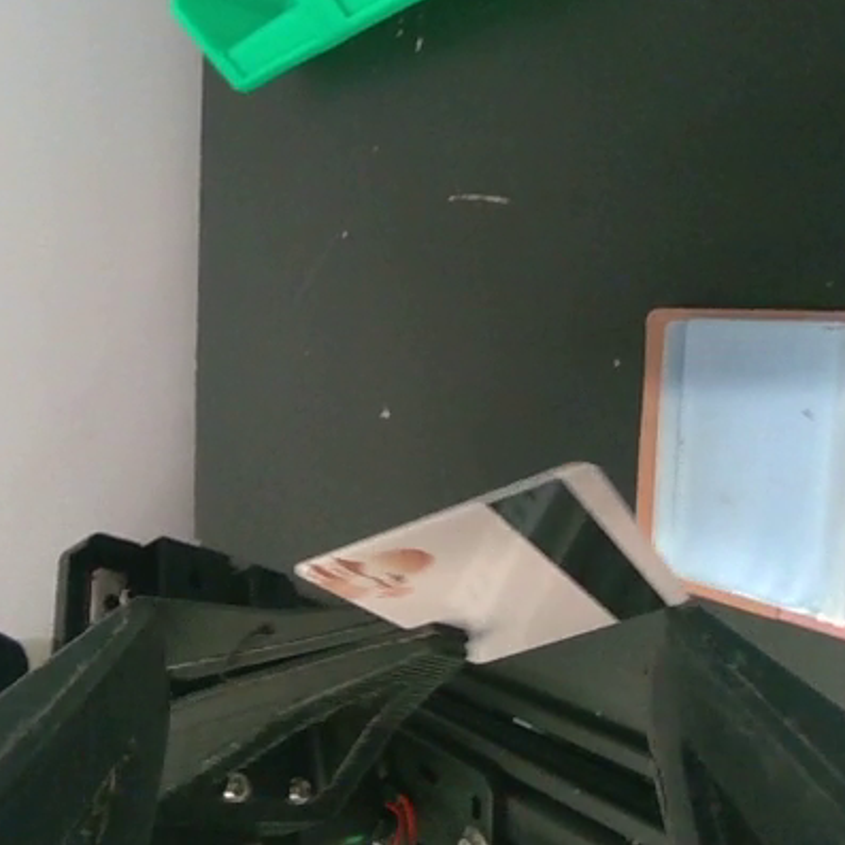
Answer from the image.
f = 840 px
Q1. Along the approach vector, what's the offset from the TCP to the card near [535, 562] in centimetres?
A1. 4.6

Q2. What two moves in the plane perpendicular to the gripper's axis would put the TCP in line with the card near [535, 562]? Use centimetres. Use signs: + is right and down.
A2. 2.3, 2.5

